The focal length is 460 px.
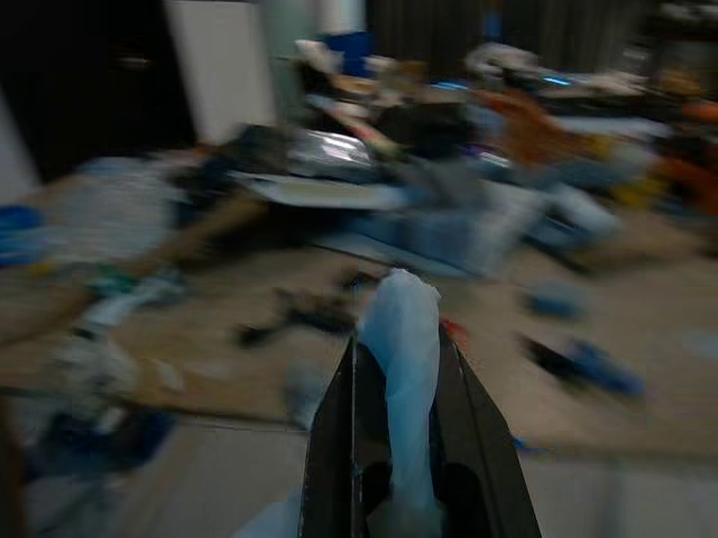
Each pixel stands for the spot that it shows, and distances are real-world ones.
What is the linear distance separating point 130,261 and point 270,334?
0.195 m

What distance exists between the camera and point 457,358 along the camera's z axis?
3.30 inches

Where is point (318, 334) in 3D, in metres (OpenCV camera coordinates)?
(-0.035, 0.062, 0.384)

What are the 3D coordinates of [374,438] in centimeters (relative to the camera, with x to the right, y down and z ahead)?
(0.2, 2.8, 7.1)

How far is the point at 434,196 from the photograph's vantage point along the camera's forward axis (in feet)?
1.617

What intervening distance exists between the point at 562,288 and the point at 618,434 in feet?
0.553

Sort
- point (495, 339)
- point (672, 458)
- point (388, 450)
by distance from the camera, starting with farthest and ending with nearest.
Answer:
1. point (495, 339)
2. point (672, 458)
3. point (388, 450)

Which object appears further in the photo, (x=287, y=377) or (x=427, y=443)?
(x=287, y=377)

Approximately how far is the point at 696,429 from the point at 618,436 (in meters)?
0.049

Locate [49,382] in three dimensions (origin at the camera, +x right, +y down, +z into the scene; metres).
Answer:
(-0.237, 0.094, 0.348)

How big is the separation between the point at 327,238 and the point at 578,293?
0.273m

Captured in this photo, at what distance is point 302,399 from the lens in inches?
12.55

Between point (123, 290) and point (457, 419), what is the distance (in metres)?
0.443

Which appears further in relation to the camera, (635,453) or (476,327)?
(476,327)

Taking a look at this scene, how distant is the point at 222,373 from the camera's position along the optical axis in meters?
0.349

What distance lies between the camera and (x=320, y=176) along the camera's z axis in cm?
60.2

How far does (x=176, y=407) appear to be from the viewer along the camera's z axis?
321 mm

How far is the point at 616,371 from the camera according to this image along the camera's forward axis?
0.327m

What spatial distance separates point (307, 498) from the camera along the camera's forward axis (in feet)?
0.214

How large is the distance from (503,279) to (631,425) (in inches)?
7.19

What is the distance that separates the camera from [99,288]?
1.487 ft

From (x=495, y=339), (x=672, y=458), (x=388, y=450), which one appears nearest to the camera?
(x=388, y=450)

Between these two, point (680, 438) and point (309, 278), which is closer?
point (680, 438)
